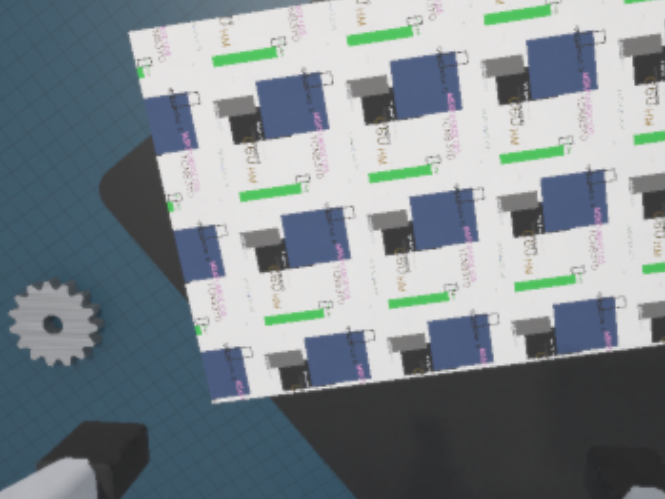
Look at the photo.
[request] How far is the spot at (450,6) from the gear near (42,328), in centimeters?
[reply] 28.5 centimeters.
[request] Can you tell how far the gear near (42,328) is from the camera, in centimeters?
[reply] 42.6 centimeters.
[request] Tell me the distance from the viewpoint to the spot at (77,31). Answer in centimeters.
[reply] 40.3 centimeters.
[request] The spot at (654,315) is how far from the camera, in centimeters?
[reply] 39.2 centimeters.
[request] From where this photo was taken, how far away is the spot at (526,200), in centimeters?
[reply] 38.9 centimeters.
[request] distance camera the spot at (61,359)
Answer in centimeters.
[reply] 42.9 centimeters.
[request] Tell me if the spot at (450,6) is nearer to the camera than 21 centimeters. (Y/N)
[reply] N.
